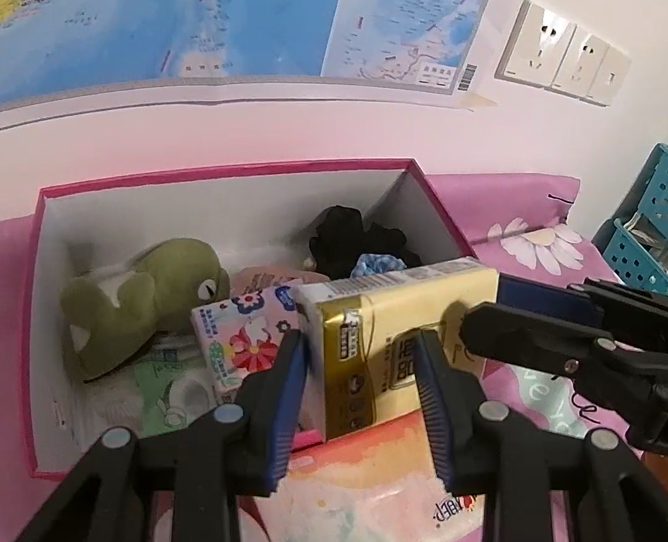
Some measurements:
pink cardboard box visible? Answer yes or no. Yes
Estimate the camera's range to the plush green frog. Report lengths in centimeters. Roughly is fine. Reply in plain English. The distance between the lens and the plush green frog is 21 cm.
Find a floral tissue packet and give the pixel. (240, 346)
